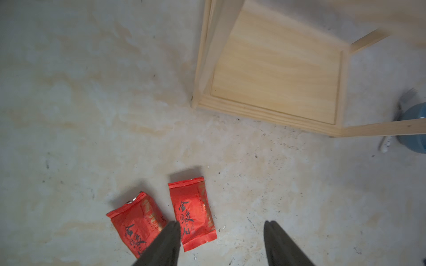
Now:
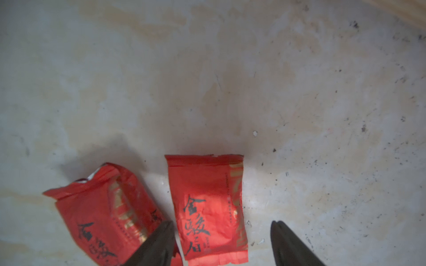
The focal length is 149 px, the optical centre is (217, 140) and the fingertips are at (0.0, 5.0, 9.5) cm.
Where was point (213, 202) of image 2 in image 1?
[193, 202]
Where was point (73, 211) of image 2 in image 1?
[122, 220]
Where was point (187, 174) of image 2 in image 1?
[179, 190]
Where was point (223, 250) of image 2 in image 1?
[203, 232]
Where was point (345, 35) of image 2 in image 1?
[236, 123]
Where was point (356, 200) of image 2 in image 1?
[266, 191]
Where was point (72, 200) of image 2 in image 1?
[121, 215]
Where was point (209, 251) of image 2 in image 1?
[194, 232]
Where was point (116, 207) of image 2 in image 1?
[147, 212]
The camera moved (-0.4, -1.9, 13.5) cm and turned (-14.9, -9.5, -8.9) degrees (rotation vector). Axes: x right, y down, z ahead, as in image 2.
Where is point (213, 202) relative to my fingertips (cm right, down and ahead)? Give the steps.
Match in image 1: (193, 202)
Lens distortion: small, but non-square pixels can throw off triangulation
Depth ≈ 10.5 cm
Right of the camera ≈ -0.4 cm
Down from the camera ≈ 4.1 cm
Offset = (right, down, depth) − fingertips = (-0.4, 4.1, 10.5) − (0.0, 5.0, 9.5) = (-0.4, -0.9, 1.0) cm
Would closing now pinch that exact spot? maybe
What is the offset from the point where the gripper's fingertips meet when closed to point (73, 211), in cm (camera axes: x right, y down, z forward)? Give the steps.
Match in image 1: (122, 220)
Lens distortion: small
With the camera's turn undone = (122, 220) rotated by (14.9, 9.5, 8.9) degrees = (153, 160)
Shift in x = 153 − 73 = 80 px
Pixels from centre = 153 − 217 = -64 px
Depth = (focal length × move right − pixels from centre × move ahead) / shift = (149 × (-0.4) − (-64) × 13.5) / 80 = (-59.6 − (-864)) / 80 = 804.4 / 80 = 10.1 cm
Right of the camera ≈ -9.9 cm
Down from the camera ≈ 4.5 cm
Offset = (right, down, depth) − fingertips = (-9.9, 4.5, 10.1) − (0.0, 5.0, 9.5) = (-9.9, -0.5, 0.6) cm
Would closing now pinch that exact spot? no
